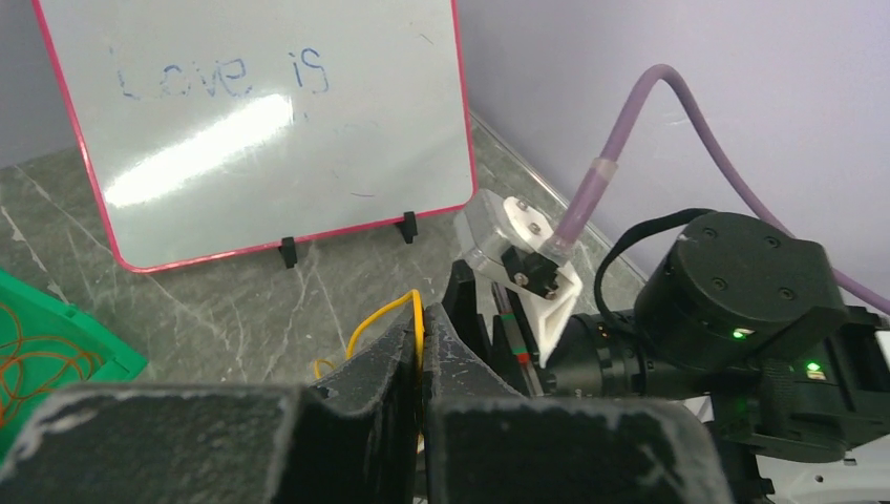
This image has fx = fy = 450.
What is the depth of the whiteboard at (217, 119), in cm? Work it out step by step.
True span ≈ 41.5 cm
Edge pixels: (78, 137), (463, 89)
Apparent span = √((463 - 78)² + (137 - 89)²) = 388 px
Depth = focal length × true span / apparent span = 450 × 41.5 / 388 = 48.1 cm
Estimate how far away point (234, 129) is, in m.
0.480
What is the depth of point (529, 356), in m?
0.218
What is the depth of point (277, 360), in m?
0.478
